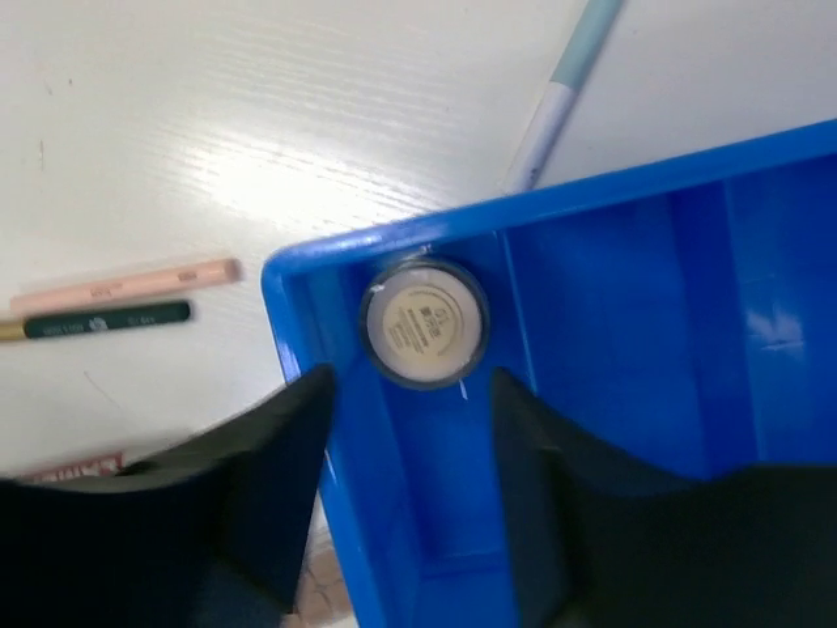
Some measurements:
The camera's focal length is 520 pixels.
Determine how far the end effector tips are from the light blue pencil.

Roughly 16.6 centimetres.

fingertips to the round compact, forward component along the tool axis only?

Around 6.8 centimetres forward.

The blue tray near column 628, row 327 within 6 centimetres of the fingers' ends?

No.

Exercise: find the lateral displacement from the fingertips to the round compact.

Just about 0.2 centimetres to the right.

